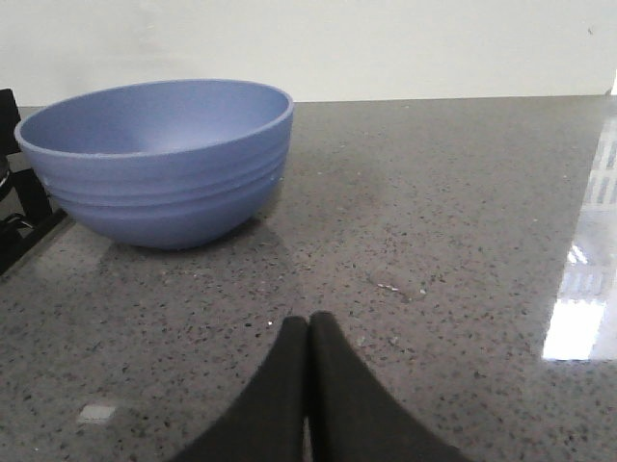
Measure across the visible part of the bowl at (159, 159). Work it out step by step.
Real size ≈ 12.4 cm
Edges: (31, 164), (284, 164)
Apparent size = 284 - 31 = 253 px
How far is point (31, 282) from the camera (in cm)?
25.5
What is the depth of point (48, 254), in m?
0.28
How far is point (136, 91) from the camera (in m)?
0.33
